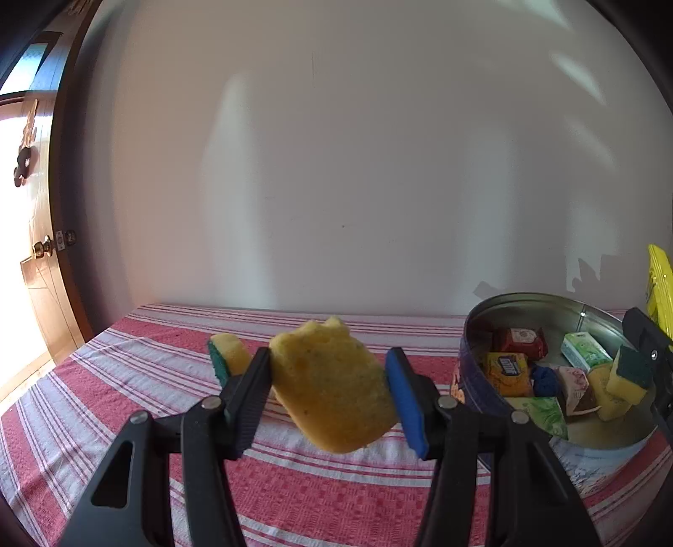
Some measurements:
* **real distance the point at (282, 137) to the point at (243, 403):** 340 mm
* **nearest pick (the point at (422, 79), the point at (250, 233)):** The point at (422, 79)
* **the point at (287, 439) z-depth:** 175 mm
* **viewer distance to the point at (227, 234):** 380 mm
